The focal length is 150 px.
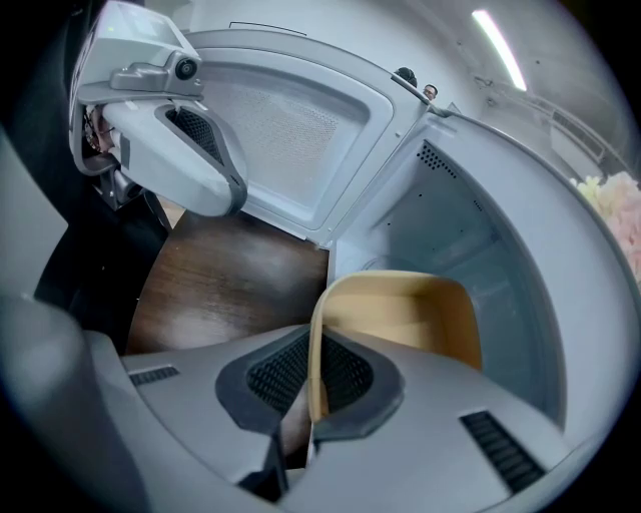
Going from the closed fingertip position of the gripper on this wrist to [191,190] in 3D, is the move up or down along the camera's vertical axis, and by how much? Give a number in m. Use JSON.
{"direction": "up", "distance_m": 0.083}

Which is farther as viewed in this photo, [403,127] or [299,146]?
[299,146]

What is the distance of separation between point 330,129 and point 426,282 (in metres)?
0.183

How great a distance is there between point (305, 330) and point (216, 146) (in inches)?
5.27

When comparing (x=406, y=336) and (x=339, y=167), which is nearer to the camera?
(x=406, y=336)

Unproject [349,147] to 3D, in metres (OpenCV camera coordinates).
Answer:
(0.031, -0.112, 0.142)

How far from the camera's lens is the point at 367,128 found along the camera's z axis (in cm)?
11.5

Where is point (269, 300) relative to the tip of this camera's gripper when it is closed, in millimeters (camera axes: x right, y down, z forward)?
(-62, 12, 92)

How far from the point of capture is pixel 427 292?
139 millimetres

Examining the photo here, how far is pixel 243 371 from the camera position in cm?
4.6

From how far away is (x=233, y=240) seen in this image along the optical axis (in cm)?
21.9

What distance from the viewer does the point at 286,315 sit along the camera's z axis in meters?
0.197

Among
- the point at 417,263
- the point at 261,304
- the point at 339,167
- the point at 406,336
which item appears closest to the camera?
the point at 406,336

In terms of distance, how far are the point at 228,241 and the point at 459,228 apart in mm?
381

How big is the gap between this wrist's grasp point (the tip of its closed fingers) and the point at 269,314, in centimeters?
10.6

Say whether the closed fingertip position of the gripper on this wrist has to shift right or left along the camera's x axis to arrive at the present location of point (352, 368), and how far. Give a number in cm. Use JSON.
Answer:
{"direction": "right", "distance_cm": 2.3}

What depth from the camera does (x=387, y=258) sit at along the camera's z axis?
10.28 inches

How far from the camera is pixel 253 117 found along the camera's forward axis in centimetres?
13.0

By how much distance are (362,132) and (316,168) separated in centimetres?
6.9

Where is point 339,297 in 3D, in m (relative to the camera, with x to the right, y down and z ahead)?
(0.018, 0.041, 0.137)

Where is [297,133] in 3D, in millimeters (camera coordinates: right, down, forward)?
(-24, -132, 142)

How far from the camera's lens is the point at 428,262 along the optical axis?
0.924 feet

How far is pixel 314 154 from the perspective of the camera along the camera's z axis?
0.520 ft

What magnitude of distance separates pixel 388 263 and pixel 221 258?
27.0 centimetres

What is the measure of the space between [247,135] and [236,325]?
0.236 metres

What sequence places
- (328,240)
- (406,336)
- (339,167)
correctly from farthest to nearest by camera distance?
(328,240) → (339,167) → (406,336)

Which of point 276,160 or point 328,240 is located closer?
point 276,160
